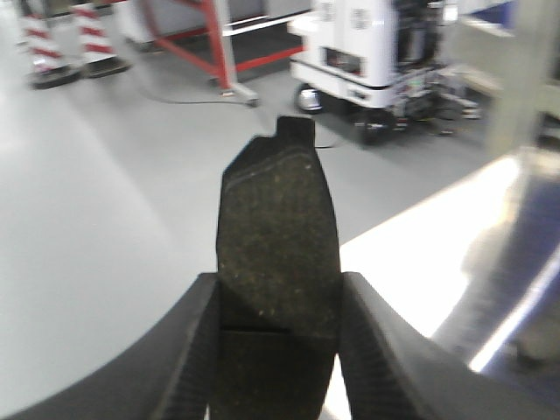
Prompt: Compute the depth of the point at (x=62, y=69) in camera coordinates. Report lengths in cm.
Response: about 340.7 cm

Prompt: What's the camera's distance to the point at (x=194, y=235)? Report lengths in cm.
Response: about 177.8 cm

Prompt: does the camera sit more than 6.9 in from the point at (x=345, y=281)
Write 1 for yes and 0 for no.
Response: 0

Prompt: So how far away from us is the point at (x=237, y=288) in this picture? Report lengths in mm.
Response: about 115 mm

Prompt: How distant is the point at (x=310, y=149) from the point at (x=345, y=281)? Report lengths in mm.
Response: about 37 mm

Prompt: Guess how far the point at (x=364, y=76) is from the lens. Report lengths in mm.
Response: about 2076 mm

